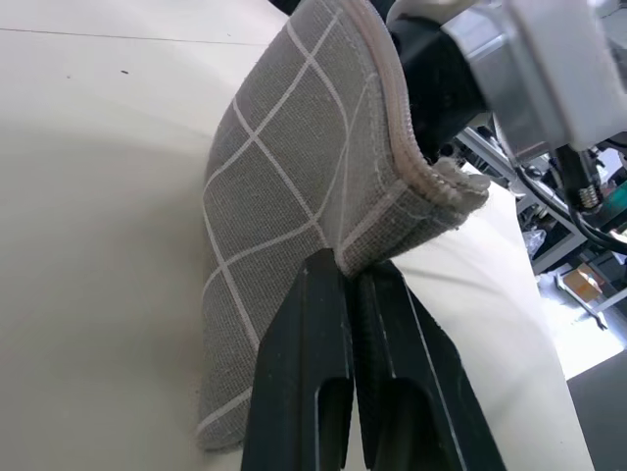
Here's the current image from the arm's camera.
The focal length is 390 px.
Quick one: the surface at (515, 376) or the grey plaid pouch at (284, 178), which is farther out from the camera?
The surface at (515, 376) is farther.
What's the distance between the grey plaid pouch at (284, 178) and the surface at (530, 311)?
It comes to 34.8 cm.
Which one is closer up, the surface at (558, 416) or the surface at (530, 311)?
The surface at (558, 416).
